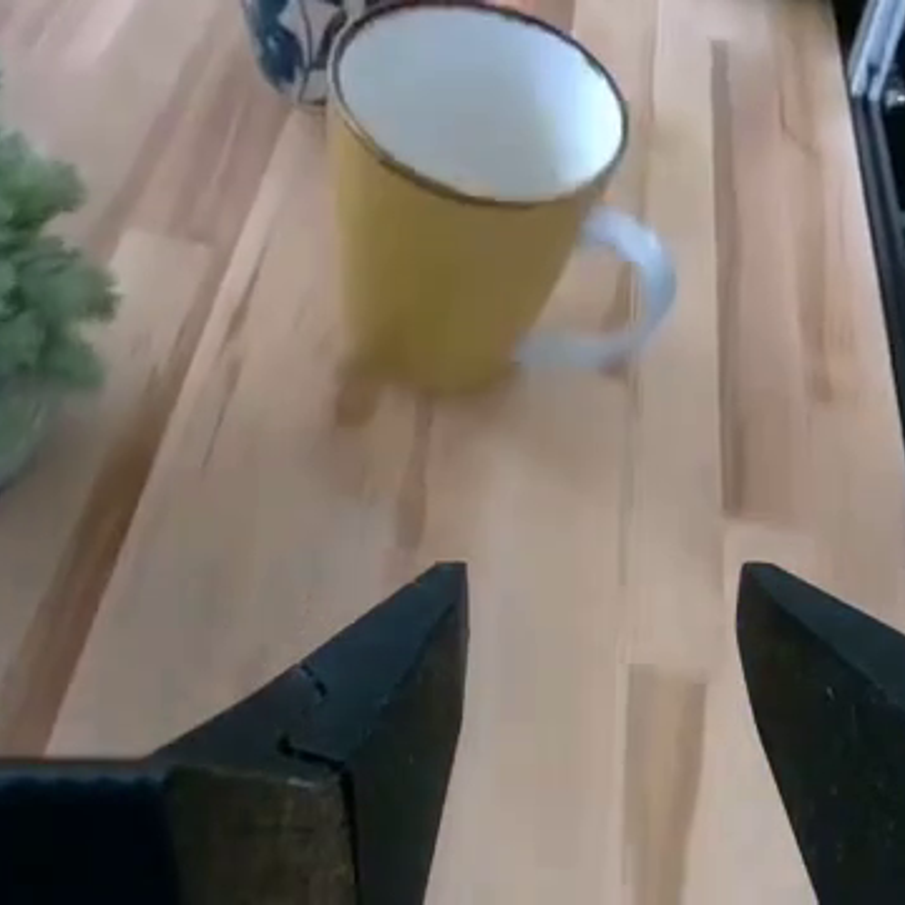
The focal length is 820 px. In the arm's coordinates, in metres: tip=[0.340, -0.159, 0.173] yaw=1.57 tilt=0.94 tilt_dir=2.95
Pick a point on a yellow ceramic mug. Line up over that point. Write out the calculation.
Yellow ceramic mug: at (461, 187)
Where the gripper would land: (430, 816)
Offset right in the image ≈ -0.019 m (as if seen from straight overhead; perspective puts the point's pixel right of the landing spot)
Offset up in the image ≈ 0.148 m
Image right, in the arm's axes = (cos(yaw), sin(yaw)) = (cos(1.57), sin(1.57)) = (0.001, 1.000)
Image up, in the arm's axes = (-sin(yaw), cos(yaw)) = (-1.000, 0.001)
Move = offset right × image right + offset up × image up = -0.019 × (0.001, 1.000) + 0.148 × (-1.000, 0.001) = (-0.148, -0.019) m
Goal = tip + move = (0.340, -0.159) + (-0.148, -0.019) = (0.192, -0.178) m
Length of the move = √((-0.148)² + (-0.019)²) = 0.149 m
Already lined up (within 0.02 m)? 0.149 ≥ 0.02, so no
